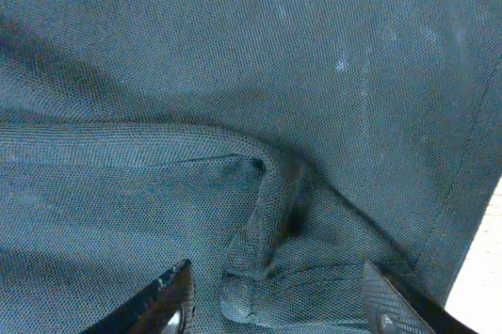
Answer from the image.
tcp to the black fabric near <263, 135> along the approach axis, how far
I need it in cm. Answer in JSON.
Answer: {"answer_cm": 3.4}
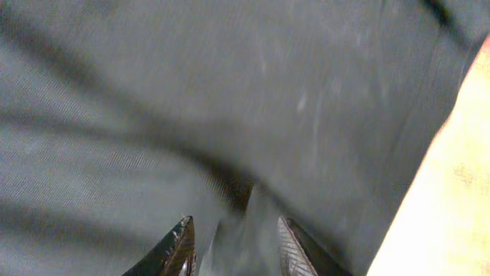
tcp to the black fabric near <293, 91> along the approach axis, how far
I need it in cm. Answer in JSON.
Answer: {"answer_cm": 5.2}
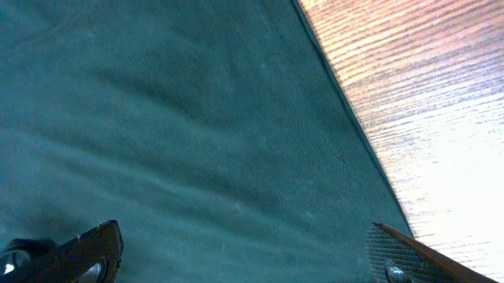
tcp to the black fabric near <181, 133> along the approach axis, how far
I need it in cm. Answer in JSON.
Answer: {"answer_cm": 10.9}
